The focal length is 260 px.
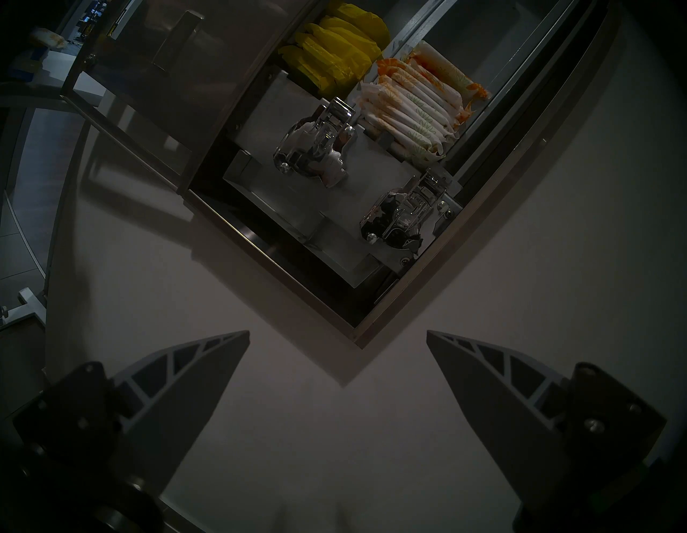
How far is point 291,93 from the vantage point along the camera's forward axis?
279 mm

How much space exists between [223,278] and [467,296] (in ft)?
1.13

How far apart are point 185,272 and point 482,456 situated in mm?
568

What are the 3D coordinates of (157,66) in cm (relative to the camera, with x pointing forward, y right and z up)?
(27.6, -23.6, 25.6)

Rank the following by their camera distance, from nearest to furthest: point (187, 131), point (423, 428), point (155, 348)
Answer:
point (187, 131) → point (423, 428) → point (155, 348)

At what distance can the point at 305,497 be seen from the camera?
0.45 m

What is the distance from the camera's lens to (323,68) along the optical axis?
10.67 inches

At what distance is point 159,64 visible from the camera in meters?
0.28

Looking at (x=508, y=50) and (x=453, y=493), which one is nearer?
(x=508, y=50)

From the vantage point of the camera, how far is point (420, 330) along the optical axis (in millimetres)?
348

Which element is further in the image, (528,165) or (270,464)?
(270,464)

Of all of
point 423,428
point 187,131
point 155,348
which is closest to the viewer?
point 187,131

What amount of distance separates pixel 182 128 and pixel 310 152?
0.18 meters

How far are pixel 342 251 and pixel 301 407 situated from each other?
27.1cm

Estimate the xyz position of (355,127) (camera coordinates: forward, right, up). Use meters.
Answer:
(0.272, 0.018, 0.147)

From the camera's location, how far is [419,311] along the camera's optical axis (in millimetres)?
342

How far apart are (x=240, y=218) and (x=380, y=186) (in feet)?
0.57

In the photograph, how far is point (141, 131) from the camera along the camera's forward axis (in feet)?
1.19

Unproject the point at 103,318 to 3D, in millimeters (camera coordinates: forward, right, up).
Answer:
(453, -475, -109)

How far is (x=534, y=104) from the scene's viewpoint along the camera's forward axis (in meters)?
0.24

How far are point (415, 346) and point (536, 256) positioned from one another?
0.19m

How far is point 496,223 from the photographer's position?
0.996ft

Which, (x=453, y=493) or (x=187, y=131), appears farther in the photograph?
(x=453, y=493)
